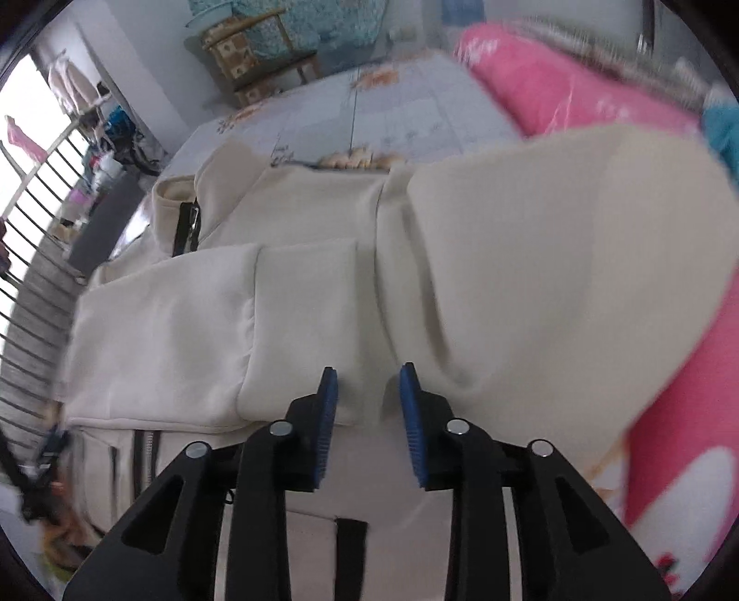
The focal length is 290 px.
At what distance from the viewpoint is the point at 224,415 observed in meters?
0.141

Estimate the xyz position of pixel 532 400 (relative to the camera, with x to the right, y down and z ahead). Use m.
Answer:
(0.077, 0.044, 0.111)

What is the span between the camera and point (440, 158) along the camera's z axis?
0.211 meters

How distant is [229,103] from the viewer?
4.561 feet

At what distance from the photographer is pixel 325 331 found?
5.90 inches

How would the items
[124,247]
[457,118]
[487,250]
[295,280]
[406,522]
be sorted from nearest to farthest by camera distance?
[406,522]
[487,250]
[295,280]
[457,118]
[124,247]

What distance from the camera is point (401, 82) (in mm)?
315

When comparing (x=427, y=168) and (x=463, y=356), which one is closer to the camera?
(x=463, y=356)

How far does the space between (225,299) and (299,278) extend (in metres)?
0.061

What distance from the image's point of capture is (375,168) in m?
0.233

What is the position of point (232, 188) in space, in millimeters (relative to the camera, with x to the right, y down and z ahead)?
(-122, -107, 225)

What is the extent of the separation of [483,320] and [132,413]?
27.0 cm

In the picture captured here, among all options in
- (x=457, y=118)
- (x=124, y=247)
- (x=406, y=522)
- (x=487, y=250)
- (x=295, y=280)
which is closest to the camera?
(x=406, y=522)

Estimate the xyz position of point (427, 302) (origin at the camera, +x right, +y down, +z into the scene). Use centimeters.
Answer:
(3.3, -0.2, 14.9)

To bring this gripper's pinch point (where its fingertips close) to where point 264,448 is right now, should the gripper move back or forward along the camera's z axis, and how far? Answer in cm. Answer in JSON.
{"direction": "back", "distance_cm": 6.2}

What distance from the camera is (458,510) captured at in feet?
0.168

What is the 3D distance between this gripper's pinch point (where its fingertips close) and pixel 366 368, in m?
0.010

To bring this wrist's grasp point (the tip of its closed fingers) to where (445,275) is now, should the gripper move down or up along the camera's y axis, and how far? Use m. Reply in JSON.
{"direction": "up", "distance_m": 0.053}

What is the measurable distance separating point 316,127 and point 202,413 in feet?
1.105

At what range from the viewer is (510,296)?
12.9 cm

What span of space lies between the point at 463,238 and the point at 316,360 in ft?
0.339

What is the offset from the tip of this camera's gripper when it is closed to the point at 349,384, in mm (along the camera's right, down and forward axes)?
(-9, 1, 4)

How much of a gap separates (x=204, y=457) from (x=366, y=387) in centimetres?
8.4

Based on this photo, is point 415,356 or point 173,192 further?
point 173,192

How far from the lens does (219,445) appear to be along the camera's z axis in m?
0.142
